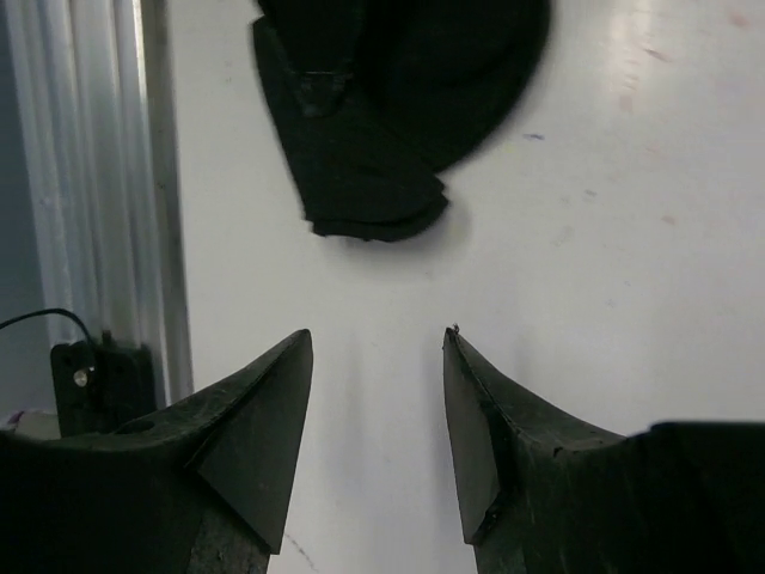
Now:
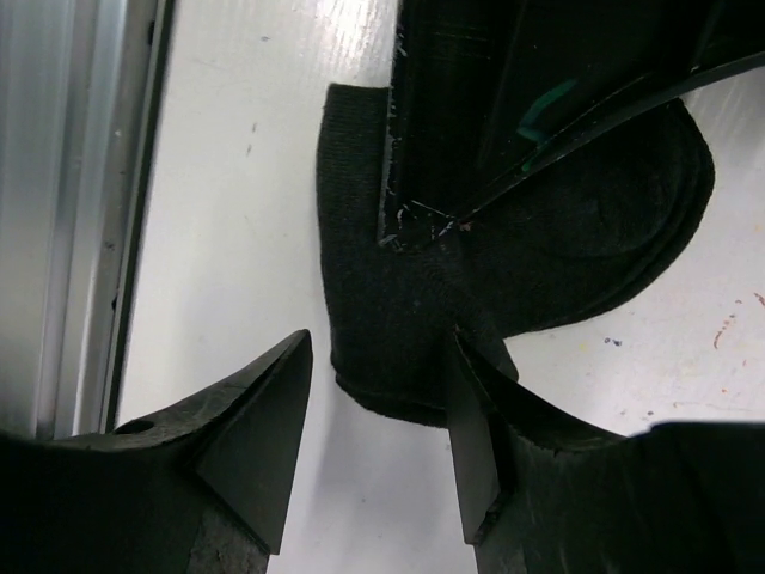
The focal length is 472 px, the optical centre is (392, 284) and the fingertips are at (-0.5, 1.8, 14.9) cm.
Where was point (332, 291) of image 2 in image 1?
[293, 161]
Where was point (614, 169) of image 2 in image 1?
out of view
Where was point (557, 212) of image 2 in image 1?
[431, 40]
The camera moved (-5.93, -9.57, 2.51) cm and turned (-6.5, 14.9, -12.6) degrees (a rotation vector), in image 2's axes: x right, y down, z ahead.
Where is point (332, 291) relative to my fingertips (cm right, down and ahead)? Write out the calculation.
Same point in image 1: (293, 161)
Lens distortion: small
With the camera's turn undone = (293, 161) rotated by (6.5, -14.9, 12.6) degrees = (189, 52)
Disparity in y = 52 - 291 = -239 px
Pixels from centre = 52 - 284 = -232 px
Depth = (focal length * move down - pixels from centre * move ahead) / disparity = (472 * (-9.57) - (-232) * 2.51) / (-239) = (-4517.04 - (-582.32)) / (-239) = -3934.72 / (-239) = 16.5 cm
Right of the camera = (x - centre x) * depth / focal length = (332 - 392) * 16.5 / 472 = -2.1 cm
Down from the camera = (y - centre y) * depth / focal length = (291 - 284) * 16.5 / 472 = 0.2 cm
From the fingertips = (right, down, depth) - fingertips = (-2.1, 0.2, 16.5) - (-0.5, 1.8, 14.9) = (-1.6, -1.6, 1.6) cm
Would closing now pinch that exact spot? no
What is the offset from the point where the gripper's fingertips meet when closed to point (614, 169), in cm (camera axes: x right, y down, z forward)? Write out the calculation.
Same point in image 1: out of view, so can't triangulate
Depth ~ 15.0 cm
Right of the camera ~ 7.2 cm
Down from the camera ~ -3.7 cm
From the fingertips = (right, down, depth) - fingertips = (7.2, -3.7, 15.0) - (-0.5, 1.8, 14.9) = (7.7, -5.5, 0.1) cm
Would closing now pinch that exact spot? no
